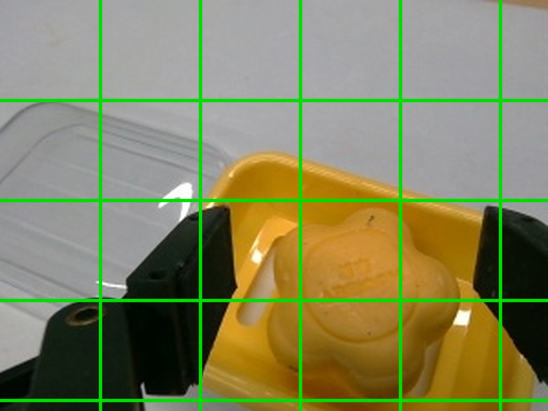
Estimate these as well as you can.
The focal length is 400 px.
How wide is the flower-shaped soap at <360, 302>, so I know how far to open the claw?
Approximately 2.4 inches.

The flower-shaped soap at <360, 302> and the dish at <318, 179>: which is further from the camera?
The dish.

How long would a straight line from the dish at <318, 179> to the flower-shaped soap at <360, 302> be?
Approximately 2.3 inches.

